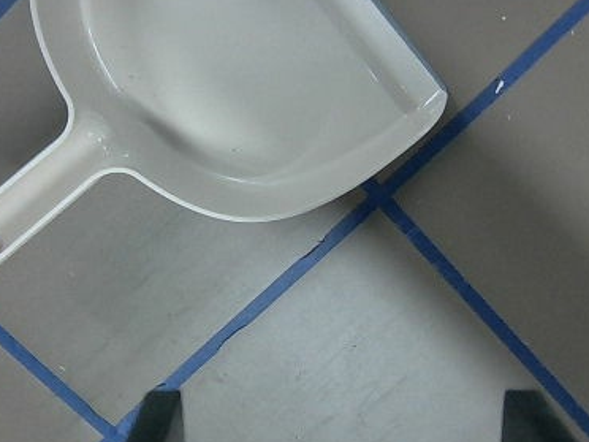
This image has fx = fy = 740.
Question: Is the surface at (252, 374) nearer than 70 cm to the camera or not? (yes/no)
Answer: yes

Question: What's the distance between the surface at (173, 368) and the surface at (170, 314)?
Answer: ~3.7 cm

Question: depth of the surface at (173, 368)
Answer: ~48.2 cm

